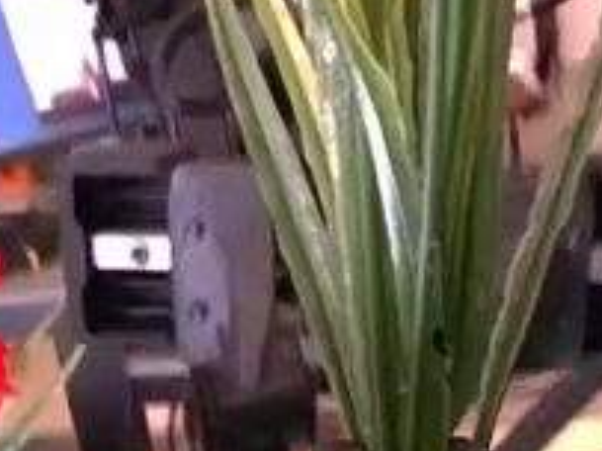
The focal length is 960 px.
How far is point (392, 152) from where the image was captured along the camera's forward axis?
4.03 inches

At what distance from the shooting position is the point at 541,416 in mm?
658

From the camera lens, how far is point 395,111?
10.2 cm

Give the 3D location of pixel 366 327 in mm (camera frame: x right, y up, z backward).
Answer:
(7, -11, -104)

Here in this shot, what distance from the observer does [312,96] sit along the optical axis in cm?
10.9

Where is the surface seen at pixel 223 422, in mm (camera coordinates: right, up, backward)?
(-52, -135, -645)

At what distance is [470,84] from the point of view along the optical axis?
10.1 cm

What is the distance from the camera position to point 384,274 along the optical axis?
0.10 m

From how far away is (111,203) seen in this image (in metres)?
0.29

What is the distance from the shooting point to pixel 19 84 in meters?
1.02

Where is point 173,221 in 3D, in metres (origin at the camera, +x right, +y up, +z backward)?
(-0.036, 0.001, -0.272)

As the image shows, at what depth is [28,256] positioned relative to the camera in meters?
1.07
